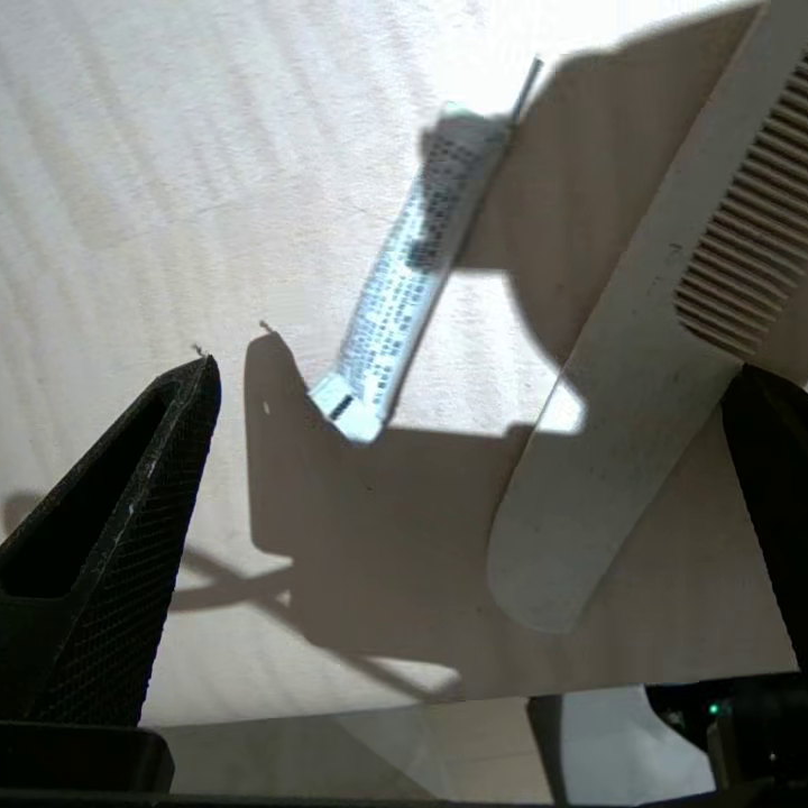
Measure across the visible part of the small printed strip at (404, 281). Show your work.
Real span ≈ 6.2 cm
Opposite edges: (338, 429), (480, 115)
Span in pixels = √((480 − 338)² + (429 − 115)²) = 345 px
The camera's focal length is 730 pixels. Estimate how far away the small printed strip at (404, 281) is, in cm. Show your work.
Distance = focal length × real span / span in pixels = 730 × 6.2 / 345 = 13.1 cm
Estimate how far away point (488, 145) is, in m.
0.118
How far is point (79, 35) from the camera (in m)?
0.132
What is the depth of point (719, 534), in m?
0.127
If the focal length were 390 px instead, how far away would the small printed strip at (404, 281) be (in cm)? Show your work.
Distance = focal length × real span / span in pixels = 390 × 6.2 / 345 = 7.0 cm
